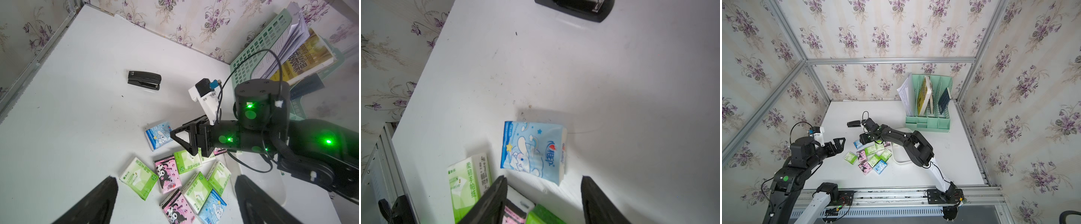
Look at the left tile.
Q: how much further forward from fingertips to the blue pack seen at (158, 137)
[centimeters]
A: 21.3 cm
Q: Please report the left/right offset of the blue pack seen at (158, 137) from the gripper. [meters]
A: 0.050 m to the left
